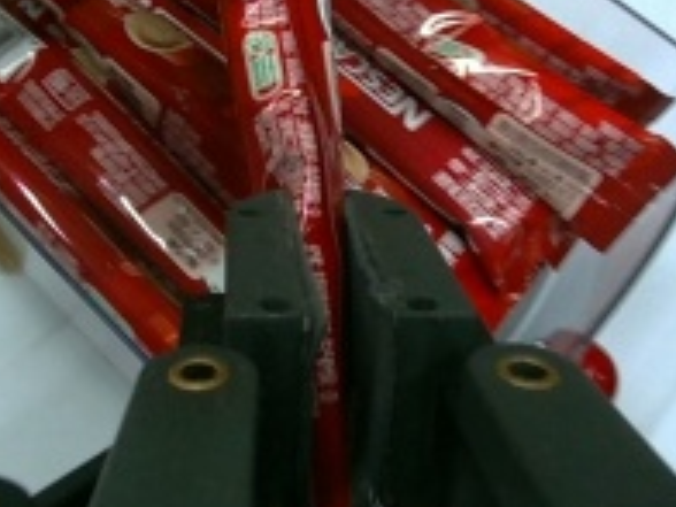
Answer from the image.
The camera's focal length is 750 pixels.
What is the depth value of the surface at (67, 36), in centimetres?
14.9 centimetres

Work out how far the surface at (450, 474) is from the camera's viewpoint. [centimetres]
8.2 centimetres

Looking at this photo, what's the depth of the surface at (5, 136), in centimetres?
13.4 centimetres

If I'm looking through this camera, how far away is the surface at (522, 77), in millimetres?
161 millimetres

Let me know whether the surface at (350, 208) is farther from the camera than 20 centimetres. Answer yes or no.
no

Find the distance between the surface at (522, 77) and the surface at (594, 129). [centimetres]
1.8 centimetres

